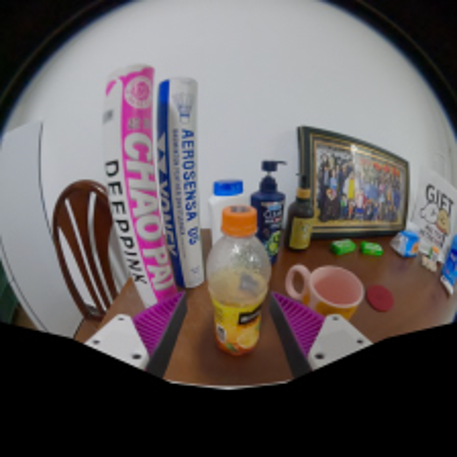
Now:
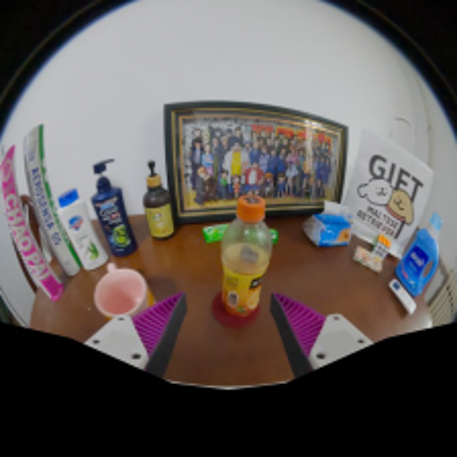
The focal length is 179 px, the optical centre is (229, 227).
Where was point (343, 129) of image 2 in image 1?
[406, 164]
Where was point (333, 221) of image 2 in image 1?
[411, 236]
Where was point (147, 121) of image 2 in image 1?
[278, 137]
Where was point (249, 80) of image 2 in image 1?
[351, 119]
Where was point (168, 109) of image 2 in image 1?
[306, 131]
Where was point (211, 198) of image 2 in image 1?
[332, 218]
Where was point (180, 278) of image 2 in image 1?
hidden
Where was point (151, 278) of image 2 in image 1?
hidden
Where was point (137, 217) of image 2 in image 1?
hidden
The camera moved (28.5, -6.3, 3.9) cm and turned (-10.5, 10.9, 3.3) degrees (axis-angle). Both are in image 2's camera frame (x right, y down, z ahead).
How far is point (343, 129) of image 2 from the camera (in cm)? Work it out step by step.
Match in image 1: (406, 164)
Lens distortion: too large to triangulate
Depth ≈ 46.4 cm
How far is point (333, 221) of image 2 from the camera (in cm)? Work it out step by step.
Match in image 1: (411, 236)
Lens distortion: too large to triangulate
Depth ≈ 42.5 cm
